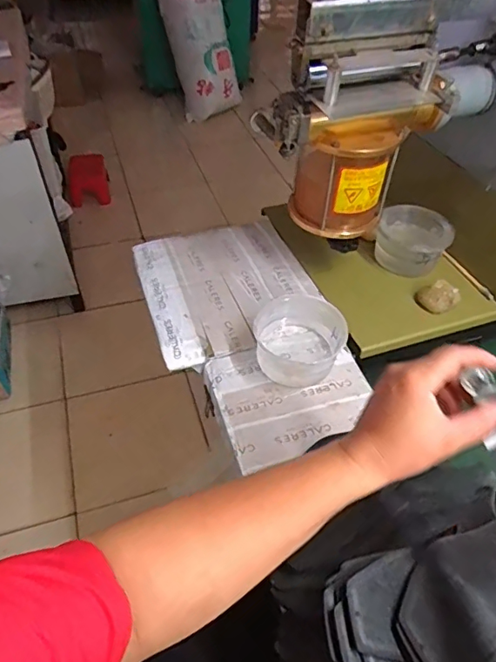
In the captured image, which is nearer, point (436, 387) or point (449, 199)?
point (436, 387)

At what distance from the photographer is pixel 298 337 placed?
2.218ft

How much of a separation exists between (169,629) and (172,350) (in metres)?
0.359

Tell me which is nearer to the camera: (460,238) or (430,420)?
(430,420)

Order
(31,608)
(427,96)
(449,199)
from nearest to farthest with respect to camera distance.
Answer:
1. (31,608)
2. (427,96)
3. (449,199)

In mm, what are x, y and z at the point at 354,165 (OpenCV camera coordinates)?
(136, -212, 635)

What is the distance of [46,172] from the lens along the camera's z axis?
4.924 feet

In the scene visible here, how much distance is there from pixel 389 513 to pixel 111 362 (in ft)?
4.224

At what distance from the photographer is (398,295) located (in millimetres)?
792

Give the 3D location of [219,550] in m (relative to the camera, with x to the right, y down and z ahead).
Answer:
(-0.020, 0.158, 0.360)

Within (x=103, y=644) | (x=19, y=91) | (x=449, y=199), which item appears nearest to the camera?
(x=103, y=644)

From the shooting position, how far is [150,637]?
1.148 ft

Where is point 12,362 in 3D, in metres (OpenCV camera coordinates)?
(-0.752, 0.101, 1.583)

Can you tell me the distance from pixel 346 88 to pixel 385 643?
21.77 inches

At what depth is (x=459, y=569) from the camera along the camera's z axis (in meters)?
0.421

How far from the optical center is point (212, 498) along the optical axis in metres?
0.377

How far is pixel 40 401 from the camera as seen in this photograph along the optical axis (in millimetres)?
1539

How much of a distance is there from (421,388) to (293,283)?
0.424 m

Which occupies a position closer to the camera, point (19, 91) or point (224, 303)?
point (224, 303)

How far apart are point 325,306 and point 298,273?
5.70 inches

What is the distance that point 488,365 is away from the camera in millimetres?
389

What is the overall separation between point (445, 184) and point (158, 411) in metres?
1.029

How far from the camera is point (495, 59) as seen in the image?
64.5 cm
